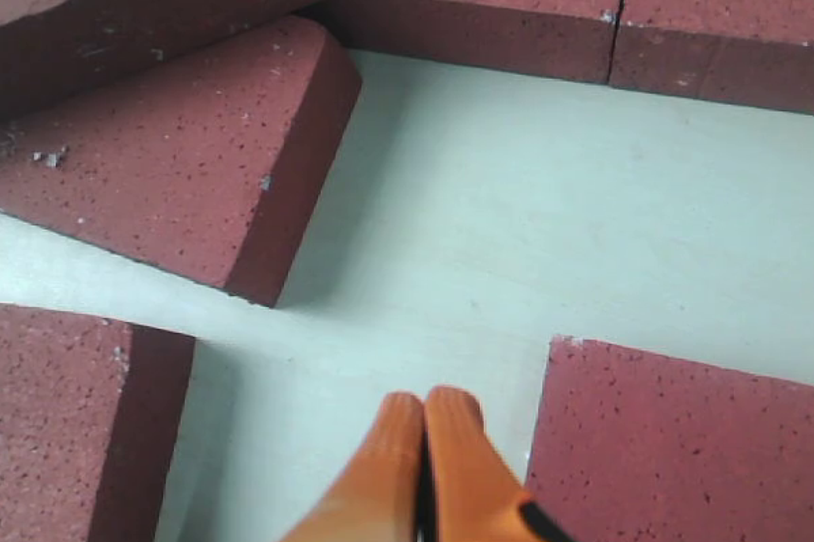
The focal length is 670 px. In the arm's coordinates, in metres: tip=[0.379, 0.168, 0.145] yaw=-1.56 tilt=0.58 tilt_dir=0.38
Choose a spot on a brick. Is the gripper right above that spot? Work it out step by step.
Brick: pixel (711, 480)
Going straight down, the gripper lands at: (508, 409)
Offset right in the image: about 0.068 m
Offset up in the image: about -0.018 m
Image right, in the arm's axes = (cos(yaw), sin(yaw)) = (cos(-1.56), sin(-1.56)) = (0.011, -1.000)
Image up, in the arm's axes = (-sin(yaw), cos(yaw)) = (1.000, 0.011)
Move = offset right * image right + offset up * image up = 0.068 * (0.011, -1.000) + (-0.018) * (1.000, 0.011) = (-0.017, -0.068) m
New position = tip + move = (0.379, 0.168) + (-0.017, -0.068) = (0.362, 0.100) m
Distance to move = sqrt((-0.017)^2 + (-0.068)^2) = 0.070 m
Lined up (within 0.02 m)? 0.070 >= 0.02, so no
